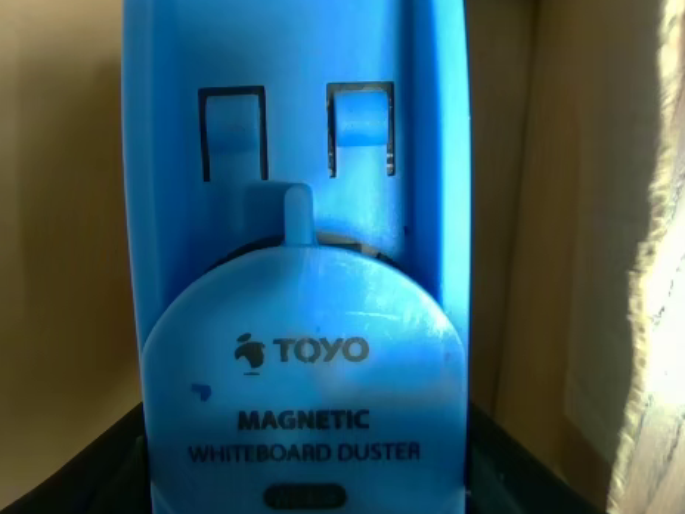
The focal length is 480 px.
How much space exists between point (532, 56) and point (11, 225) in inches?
8.37

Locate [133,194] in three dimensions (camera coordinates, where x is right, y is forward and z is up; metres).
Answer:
(-0.033, 0.072, 0.010)

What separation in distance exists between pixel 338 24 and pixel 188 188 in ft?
0.12

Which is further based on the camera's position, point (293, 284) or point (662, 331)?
point (662, 331)

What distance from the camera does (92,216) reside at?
0.19m

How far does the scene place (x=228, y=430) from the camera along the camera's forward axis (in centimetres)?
7.2

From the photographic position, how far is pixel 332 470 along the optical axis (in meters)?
0.07

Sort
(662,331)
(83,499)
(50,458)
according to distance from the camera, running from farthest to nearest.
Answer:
(50,458) > (662,331) > (83,499)

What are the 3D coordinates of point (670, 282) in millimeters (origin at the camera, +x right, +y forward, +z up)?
(105, 162, -8)

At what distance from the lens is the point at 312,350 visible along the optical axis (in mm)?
70

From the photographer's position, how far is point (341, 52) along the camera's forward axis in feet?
0.25

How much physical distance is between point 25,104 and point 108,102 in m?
0.04

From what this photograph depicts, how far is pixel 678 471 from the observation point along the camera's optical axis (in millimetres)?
170

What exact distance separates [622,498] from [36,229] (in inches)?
9.70

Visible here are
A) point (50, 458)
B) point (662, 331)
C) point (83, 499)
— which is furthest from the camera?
point (50, 458)

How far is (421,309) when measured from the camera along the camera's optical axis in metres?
0.07

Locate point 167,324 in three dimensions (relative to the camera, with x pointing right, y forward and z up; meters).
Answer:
(-0.026, 0.070, -0.010)

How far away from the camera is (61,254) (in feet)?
0.63

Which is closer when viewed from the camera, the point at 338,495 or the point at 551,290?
the point at 338,495

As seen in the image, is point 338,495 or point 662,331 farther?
point 662,331

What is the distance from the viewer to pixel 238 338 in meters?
0.07

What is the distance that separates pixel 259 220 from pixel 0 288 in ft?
0.61

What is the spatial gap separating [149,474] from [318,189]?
0.173ft
